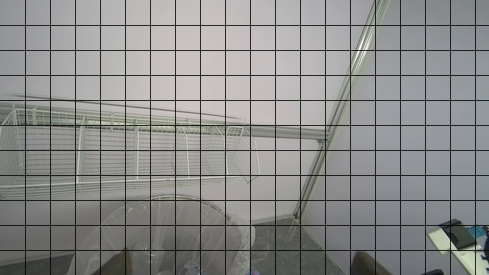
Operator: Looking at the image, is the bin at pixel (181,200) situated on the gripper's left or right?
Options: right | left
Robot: left
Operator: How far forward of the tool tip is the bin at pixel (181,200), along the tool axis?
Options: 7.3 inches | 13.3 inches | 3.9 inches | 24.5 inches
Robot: 13.3 inches
